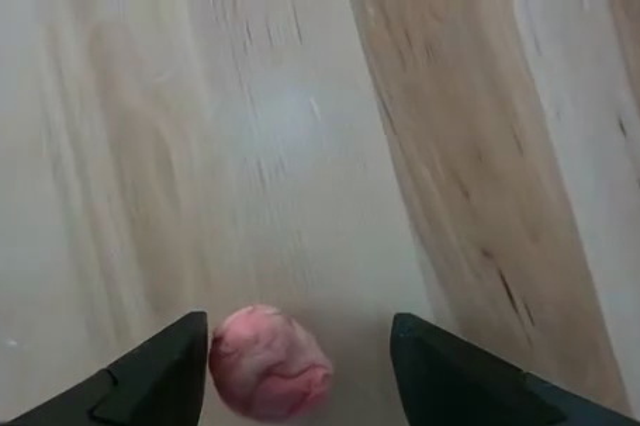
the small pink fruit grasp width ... 2.4 cm
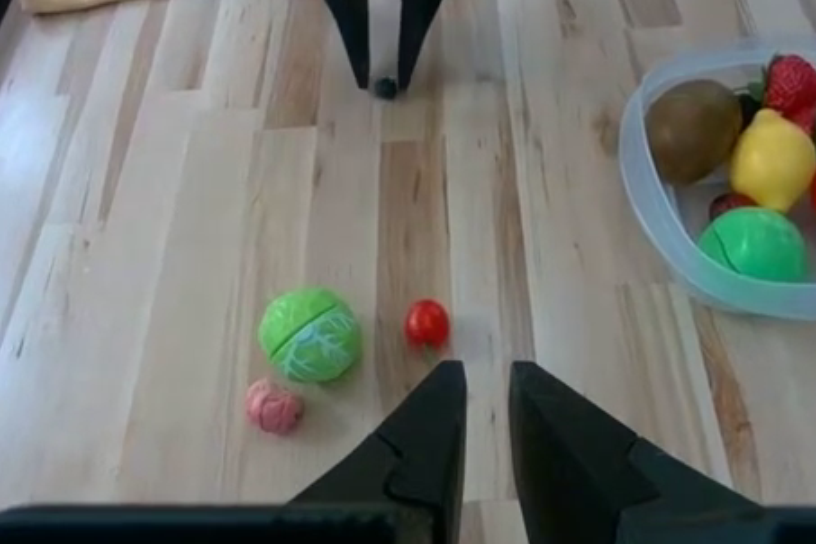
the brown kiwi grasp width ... 5.7 cm
